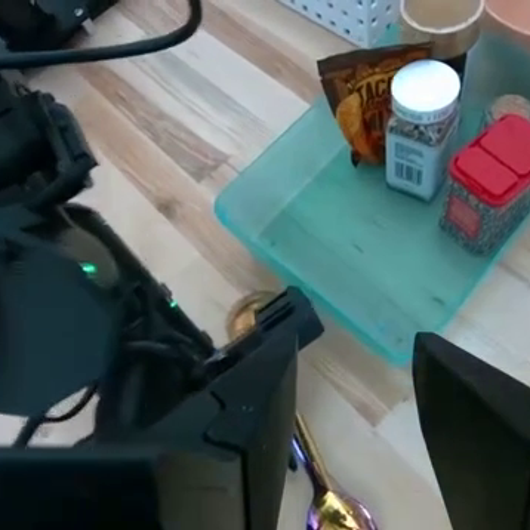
The side of the image the seasoning packet located at (359, 71) must move toward to reach the red-lidded jar located at (499, 165) is the right.
To line up with the gripper, the white-lidded jar located at (427, 83) should be shifted sideways, as seen in the image, to the left.
